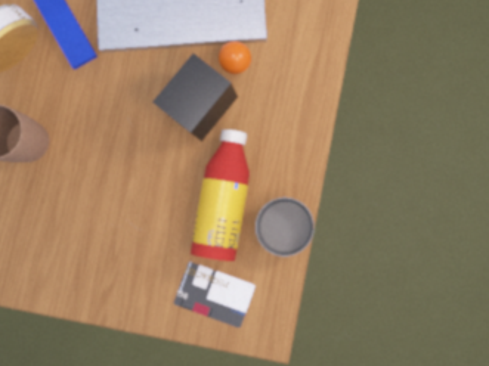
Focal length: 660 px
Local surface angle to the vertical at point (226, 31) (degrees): 89
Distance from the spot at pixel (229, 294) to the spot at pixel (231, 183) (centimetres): 14.0
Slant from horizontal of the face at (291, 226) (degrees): 0
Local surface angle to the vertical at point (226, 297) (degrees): 90
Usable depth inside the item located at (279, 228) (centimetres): 2.9
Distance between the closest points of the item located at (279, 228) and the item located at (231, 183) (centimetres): 1.7
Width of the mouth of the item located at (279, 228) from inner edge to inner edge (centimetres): 6.6
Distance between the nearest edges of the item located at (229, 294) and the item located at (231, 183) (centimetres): 1.4
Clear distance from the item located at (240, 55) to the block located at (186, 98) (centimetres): 1.3
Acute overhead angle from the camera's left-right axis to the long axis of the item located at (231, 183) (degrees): 80
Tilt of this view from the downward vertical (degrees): 6
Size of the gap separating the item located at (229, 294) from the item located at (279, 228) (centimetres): 4.8
